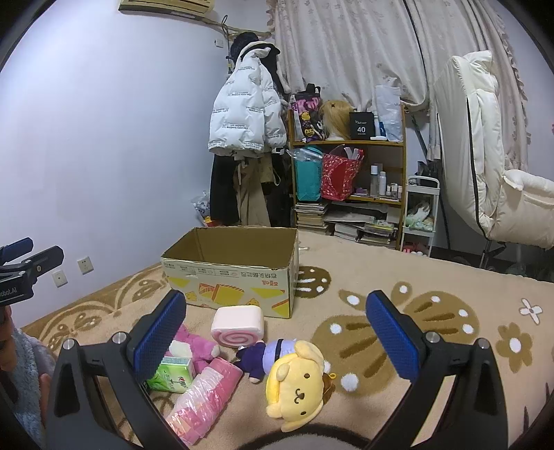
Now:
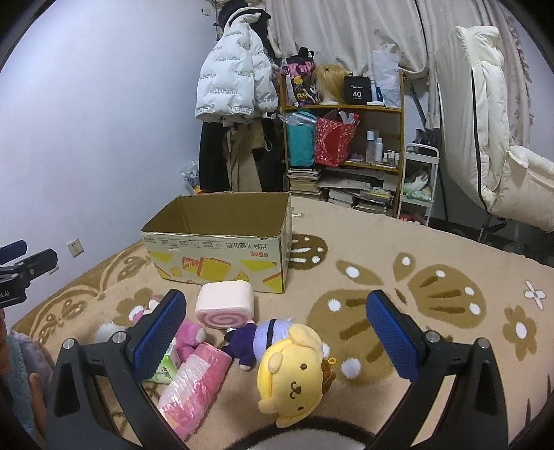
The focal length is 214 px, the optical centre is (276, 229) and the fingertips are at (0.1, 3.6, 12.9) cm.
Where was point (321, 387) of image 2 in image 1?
[322, 395]
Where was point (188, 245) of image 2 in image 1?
[206, 272]
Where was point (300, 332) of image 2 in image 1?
[304, 347]
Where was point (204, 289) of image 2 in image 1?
[218, 312]
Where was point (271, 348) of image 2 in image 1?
[279, 360]
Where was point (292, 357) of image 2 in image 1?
[297, 368]
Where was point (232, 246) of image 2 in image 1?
[246, 275]
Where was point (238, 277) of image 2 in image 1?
[250, 302]
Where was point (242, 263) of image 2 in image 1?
[254, 290]
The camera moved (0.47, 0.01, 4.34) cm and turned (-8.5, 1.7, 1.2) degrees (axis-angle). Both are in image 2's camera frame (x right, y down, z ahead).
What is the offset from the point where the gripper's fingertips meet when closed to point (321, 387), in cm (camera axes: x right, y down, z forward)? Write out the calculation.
Same point in image 1: (322, 395)
Lens distortion: too large to triangulate
Depth by eye ≈ 16.8 cm
Right of the camera ≈ 4.5 cm
Down from the camera ≈ 15.8 cm
Offset = (right, down, depth) - fingertips = (4.5, 15.8, 16.8) - (0.1, 3.6, 12.9) = (4.4, 12.2, 3.9) cm
Between the fingers? no
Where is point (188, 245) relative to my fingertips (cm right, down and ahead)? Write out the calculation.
Same point in image 1: (206, 272)
Lens distortion: too large to triangulate
Depth by eye ≈ 29.7 cm
Right of the camera ≈ -13.0 cm
Down from the camera ≈ 2.3 cm
Offset = (right, down, depth) - fingertips = (-13.0, 2.3, 29.7) - (0.1, 3.6, 12.9) = (-13.1, -1.3, 16.8) cm
Between the fingers? no
